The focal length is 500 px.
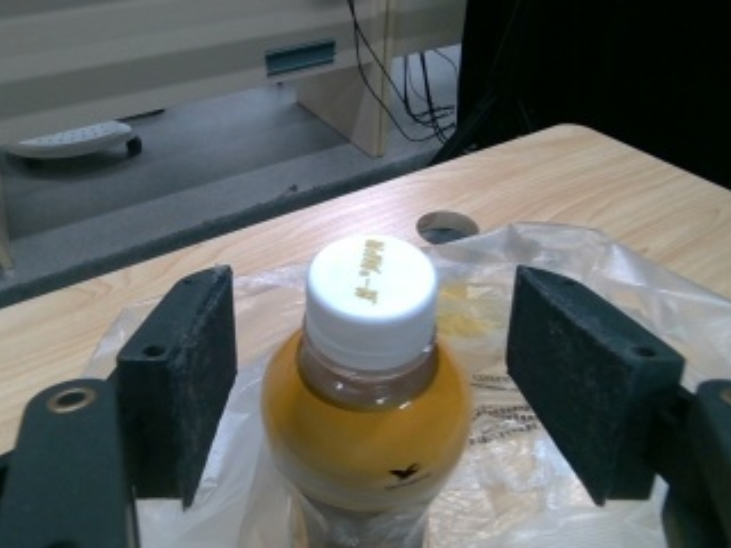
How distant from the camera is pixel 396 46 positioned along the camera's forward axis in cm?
150.7

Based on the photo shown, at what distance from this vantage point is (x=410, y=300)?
0.343ft

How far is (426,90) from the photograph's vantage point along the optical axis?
68.09 inches

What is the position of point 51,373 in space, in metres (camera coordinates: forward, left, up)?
(0.280, 0.188, -0.060)

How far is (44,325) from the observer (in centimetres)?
30.7

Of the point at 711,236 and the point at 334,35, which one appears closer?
the point at 711,236

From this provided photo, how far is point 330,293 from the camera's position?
0.105m

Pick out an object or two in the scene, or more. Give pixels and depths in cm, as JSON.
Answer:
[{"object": "orange-juice bottle", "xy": [366, 400], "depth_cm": 11.6}]

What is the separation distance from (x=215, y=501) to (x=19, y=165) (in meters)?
1.880

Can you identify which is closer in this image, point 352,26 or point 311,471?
point 311,471

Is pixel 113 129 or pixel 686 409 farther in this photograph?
pixel 113 129

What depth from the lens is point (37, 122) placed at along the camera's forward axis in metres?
1.077

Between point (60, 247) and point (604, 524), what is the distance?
4.685ft

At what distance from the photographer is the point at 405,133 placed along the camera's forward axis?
174.0cm

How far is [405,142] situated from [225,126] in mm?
684

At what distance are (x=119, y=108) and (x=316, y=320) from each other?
4.191ft

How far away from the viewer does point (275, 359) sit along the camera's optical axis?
0.137 m

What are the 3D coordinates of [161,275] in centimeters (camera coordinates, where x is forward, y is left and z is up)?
(35.0, 15.0, -0.1)
